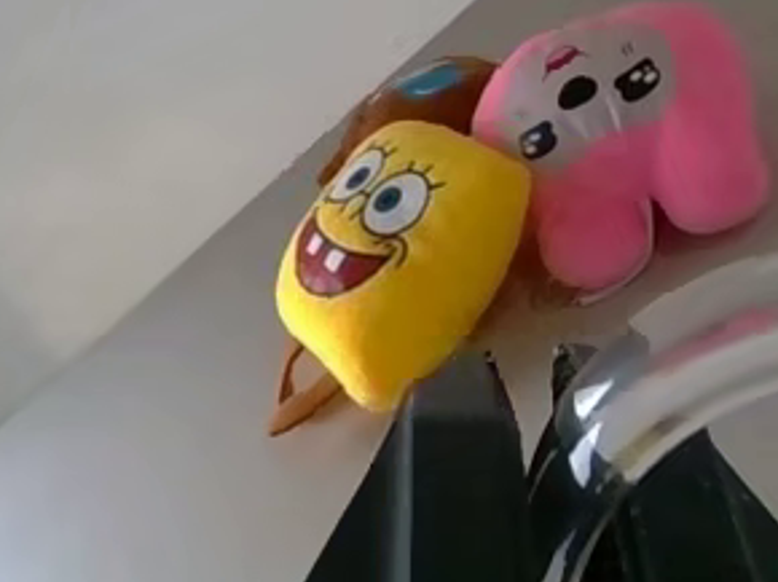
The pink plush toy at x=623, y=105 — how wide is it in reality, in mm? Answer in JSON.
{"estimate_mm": 71}
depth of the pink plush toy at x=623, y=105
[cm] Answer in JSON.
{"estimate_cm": 31.9}
